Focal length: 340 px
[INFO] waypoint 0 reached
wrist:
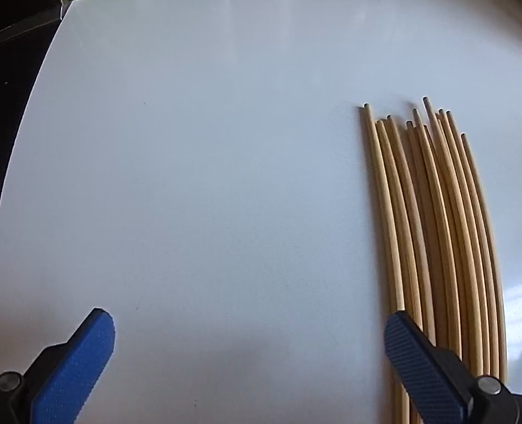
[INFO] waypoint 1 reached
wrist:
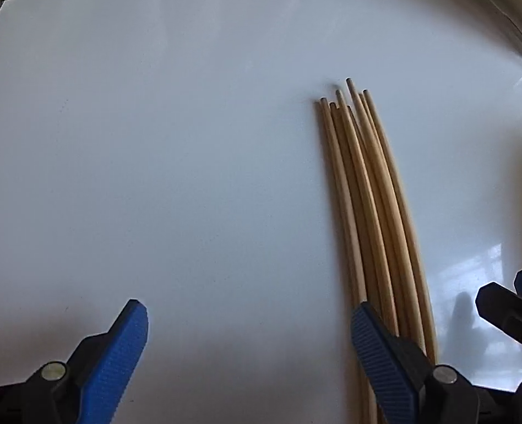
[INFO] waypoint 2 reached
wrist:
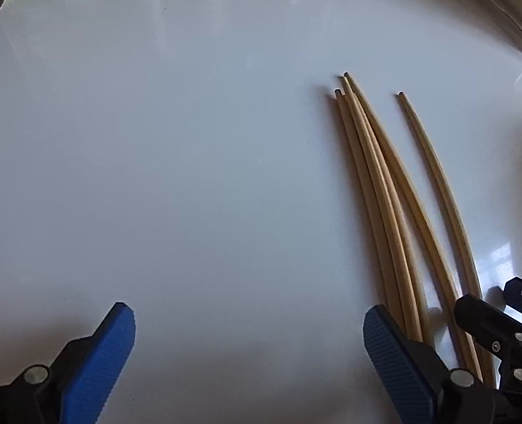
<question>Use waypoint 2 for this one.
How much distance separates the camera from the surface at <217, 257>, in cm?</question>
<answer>15.5 cm</answer>
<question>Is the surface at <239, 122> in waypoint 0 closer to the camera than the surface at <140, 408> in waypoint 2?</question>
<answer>nope</answer>
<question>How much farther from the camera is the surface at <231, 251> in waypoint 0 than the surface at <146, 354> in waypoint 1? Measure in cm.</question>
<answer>2.9 cm</answer>
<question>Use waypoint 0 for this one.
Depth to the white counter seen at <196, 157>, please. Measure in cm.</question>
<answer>19.7 cm</answer>
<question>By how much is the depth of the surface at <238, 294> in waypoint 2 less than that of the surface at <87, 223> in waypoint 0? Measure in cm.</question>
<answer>2.9 cm</answer>
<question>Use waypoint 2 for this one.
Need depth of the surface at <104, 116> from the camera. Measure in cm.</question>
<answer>18.3 cm</answer>
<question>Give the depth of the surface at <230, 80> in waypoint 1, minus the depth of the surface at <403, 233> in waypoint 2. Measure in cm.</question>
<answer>4.6 cm</answer>
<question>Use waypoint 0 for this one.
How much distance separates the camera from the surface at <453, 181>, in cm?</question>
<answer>18.4 cm</answer>
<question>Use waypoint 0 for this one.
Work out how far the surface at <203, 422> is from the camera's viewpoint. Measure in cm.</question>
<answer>13.6 cm</answer>
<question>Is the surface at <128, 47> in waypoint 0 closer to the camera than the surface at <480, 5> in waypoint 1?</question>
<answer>yep</answer>
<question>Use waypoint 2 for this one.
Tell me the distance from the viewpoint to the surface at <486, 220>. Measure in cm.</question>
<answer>18.9 cm</answer>
